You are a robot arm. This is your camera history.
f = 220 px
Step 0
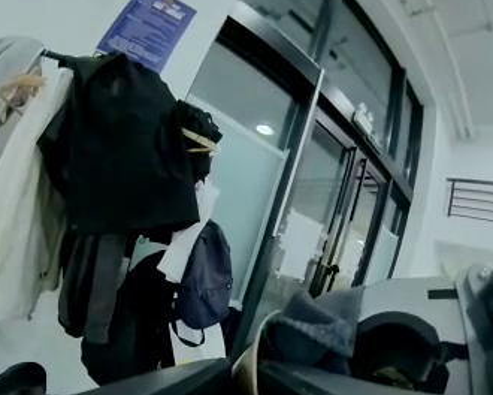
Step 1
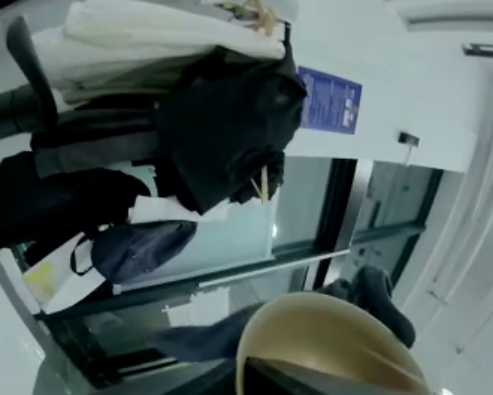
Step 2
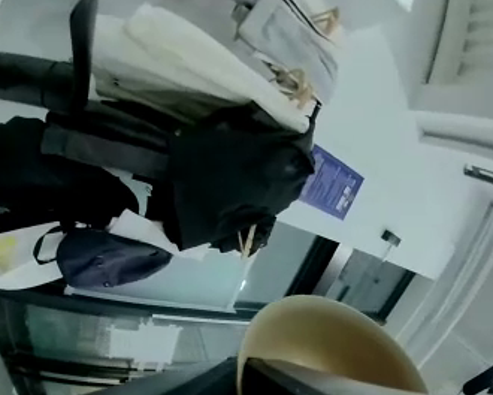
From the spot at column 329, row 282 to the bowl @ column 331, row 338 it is 2.03 m.
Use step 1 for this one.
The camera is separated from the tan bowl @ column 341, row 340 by 0.12 m.
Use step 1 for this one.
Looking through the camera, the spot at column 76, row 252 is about 0.58 m away.
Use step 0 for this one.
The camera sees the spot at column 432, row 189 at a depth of 3.15 m.
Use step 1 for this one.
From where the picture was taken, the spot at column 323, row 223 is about 2.10 m away.
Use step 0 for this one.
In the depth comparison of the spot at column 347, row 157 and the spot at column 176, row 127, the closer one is the spot at column 176, row 127.
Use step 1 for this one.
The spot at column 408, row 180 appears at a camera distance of 2.54 m.
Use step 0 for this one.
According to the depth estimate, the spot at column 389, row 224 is 2.98 m from the camera.
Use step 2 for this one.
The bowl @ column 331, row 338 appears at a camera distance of 0.12 m.
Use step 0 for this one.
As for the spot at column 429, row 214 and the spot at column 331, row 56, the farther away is the spot at column 429, row 214.
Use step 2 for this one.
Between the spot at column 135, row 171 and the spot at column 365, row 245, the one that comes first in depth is the spot at column 135, row 171.
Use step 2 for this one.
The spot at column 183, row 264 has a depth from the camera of 1.45 m.
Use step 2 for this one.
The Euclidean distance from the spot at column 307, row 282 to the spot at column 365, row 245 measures 0.65 m.
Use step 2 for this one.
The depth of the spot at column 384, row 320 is 2.82 m.
